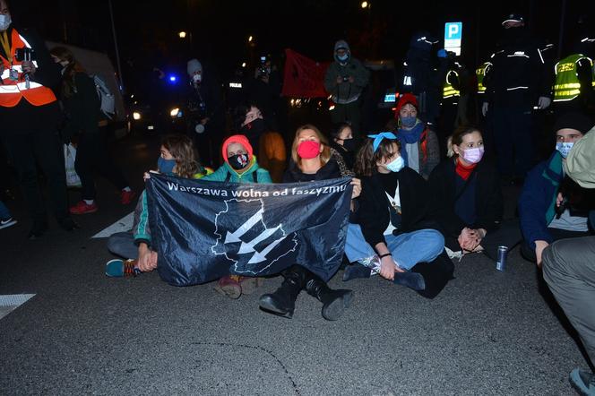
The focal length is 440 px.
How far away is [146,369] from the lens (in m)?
2.58

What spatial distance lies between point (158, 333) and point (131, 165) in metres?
7.93

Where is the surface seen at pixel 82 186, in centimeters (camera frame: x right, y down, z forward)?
(-305, -16, 630)

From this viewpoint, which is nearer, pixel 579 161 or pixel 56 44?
pixel 579 161

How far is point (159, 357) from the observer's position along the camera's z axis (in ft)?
8.84

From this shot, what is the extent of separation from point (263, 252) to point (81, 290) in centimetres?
163

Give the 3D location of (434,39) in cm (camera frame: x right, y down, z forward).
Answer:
(214, -248, 696)

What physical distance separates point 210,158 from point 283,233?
497 cm

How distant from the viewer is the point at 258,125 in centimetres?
612

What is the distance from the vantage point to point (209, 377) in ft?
8.16

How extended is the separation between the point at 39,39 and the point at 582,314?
5509 mm

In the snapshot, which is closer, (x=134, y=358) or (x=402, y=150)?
(x=134, y=358)

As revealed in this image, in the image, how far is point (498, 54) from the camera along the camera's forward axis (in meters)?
6.59

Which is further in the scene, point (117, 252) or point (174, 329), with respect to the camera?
point (117, 252)

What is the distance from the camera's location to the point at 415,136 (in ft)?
17.0

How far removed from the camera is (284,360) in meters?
2.62

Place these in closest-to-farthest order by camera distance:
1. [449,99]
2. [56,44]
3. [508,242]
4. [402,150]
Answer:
[508,242] → [402,150] → [449,99] → [56,44]

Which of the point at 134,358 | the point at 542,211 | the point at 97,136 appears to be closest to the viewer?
the point at 134,358

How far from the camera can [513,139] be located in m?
6.58

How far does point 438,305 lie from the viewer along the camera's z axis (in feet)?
10.5

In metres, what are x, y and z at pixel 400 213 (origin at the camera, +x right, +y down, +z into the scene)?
(0.87, 0.13, 3.76)

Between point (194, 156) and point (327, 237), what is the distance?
1.66 metres

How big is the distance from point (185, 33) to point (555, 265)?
115 ft
